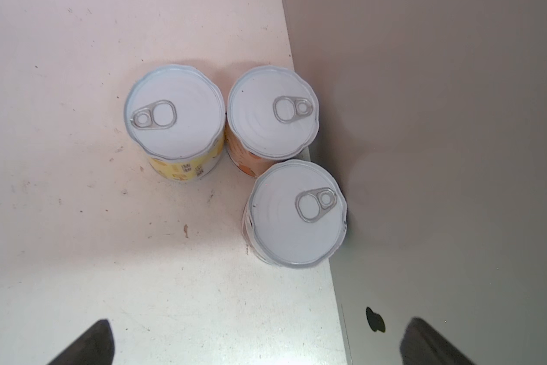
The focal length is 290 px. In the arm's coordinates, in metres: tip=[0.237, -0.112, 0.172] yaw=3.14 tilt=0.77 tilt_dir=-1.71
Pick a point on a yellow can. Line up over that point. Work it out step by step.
Yellow can: pixel (174, 110)
Where the gripper would land: (227, 296)
Gap right in the image ~ -0.045 m
Gap up in the image ~ 0.128 m
Image right, in the arm's axes = (cos(yaw), sin(yaw)) = (cos(3.14), sin(3.14)) = (-1.000, 0.002)
Image up, in the arm's axes = (-sin(yaw), cos(yaw)) = (-0.002, -1.000)
Move = gap right * image right + gap up * image up = -0.045 * (-1.000, 0.002) + 0.128 * (-0.002, -1.000) = (0.045, -0.128) m
Goal = tip + move = (0.237, -0.112) + (0.045, -0.128) = (0.282, -0.240) m
Length of the move = sqrt(0.045**2 + (-0.128)**2) = 0.136 m
Already lined up (within 0.02 m)? 0.136 >= 0.02, so no
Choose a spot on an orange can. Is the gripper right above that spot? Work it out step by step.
Orange can: pixel (271, 112)
Where the gripper would land: (227, 296)
Gap right in the image ~ 0.029 m
Gap up in the image ~ 0.130 m
Image right, in the arm's axes = (cos(yaw), sin(yaw)) = (cos(3.14), sin(3.14)) = (-1.000, 0.002)
Image up, in the arm's axes = (-sin(yaw), cos(yaw)) = (-0.002, -1.000)
Move = gap right * image right + gap up * image up = 0.029 * (-1.000, 0.002) + 0.130 * (-0.002, -1.000) = (-0.029, -0.130) m
Goal = tip + move = (0.237, -0.112) + (-0.029, -0.130) = (0.208, -0.242) m
Length of the move = sqrt((-0.029)**2 + (-0.130)**2) = 0.133 m
Lined up (within 0.02 m)? 0.133 >= 0.02, so no
